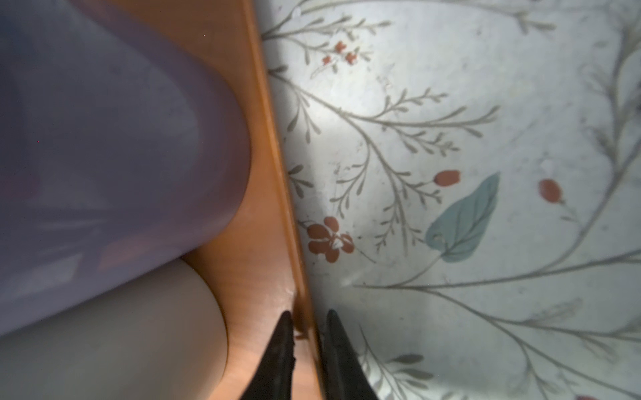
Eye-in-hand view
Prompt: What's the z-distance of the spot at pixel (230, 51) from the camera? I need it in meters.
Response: 0.095 m

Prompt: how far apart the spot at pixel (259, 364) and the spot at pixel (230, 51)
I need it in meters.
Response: 0.110 m

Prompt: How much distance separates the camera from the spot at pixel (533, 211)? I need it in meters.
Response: 0.075 m

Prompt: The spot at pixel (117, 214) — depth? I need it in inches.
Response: 2.0 in

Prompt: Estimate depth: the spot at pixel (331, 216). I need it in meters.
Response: 0.093 m

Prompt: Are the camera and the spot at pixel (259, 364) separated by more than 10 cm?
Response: No

